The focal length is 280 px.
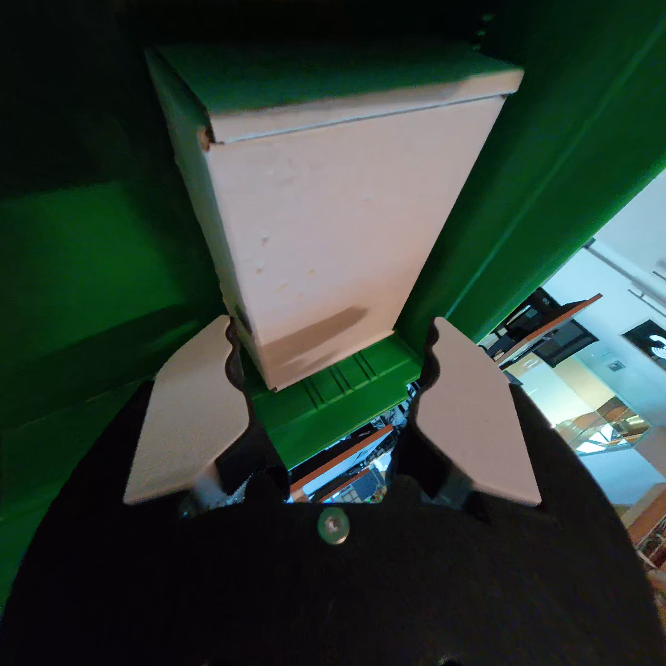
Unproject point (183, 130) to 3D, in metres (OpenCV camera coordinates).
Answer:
(-0.040, -0.054, 0.075)

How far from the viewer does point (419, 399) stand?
0.082m

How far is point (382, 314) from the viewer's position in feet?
0.586

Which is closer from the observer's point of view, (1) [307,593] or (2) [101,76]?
(1) [307,593]

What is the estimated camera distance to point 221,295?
0.552 feet

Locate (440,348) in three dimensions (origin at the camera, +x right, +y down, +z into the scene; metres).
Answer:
(0.039, 0.006, 0.102)

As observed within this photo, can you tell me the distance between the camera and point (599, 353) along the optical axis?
4.286 m

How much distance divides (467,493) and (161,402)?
0.266 feet

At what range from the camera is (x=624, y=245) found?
3.465m

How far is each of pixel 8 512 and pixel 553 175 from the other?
30.3cm

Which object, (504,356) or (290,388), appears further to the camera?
(504,356)

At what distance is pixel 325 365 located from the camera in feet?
0.643

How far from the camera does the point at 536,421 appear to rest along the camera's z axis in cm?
7.5

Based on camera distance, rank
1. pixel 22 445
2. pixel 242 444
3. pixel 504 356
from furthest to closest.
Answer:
1. pixel 504 356
2. pixel 22 445
3. pixel 242 444

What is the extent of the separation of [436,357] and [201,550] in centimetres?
8.2

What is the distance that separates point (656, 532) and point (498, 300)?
5439 millimetres

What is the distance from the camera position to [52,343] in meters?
0.137

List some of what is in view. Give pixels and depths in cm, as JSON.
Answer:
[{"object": "closed white mailer box", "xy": [324, 216], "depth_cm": 9.6}, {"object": "green bin", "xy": [90, 252], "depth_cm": 11.5}]
